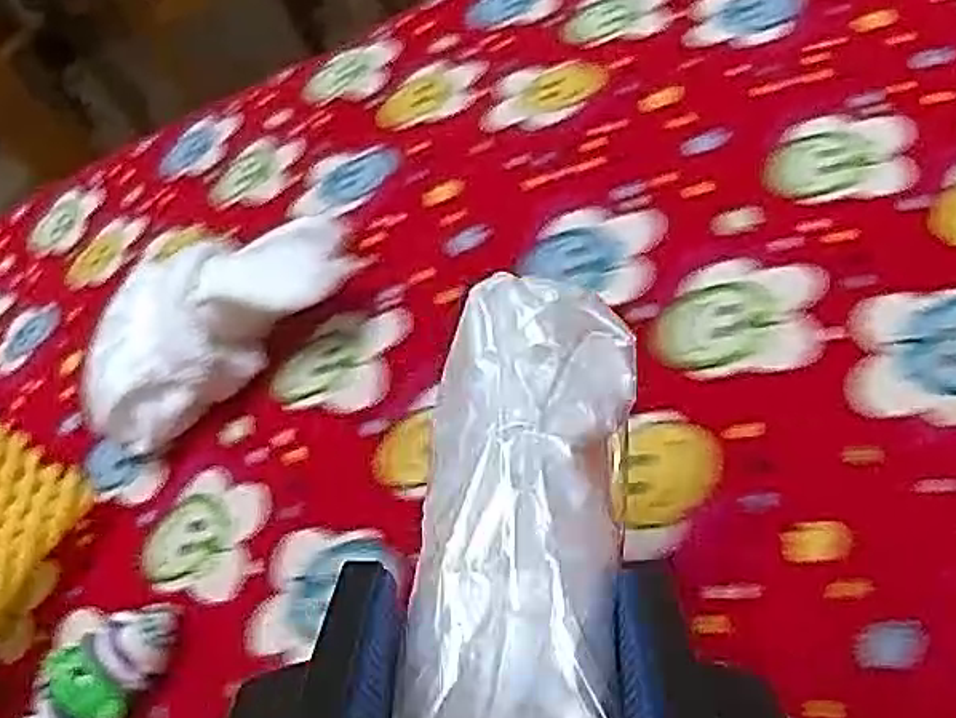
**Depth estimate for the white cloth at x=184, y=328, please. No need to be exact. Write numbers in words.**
Twenty-five centimetres.

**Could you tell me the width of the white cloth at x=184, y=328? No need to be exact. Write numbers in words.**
Four centimetres.

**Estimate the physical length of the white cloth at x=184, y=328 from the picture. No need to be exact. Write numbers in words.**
Nine centimetres.

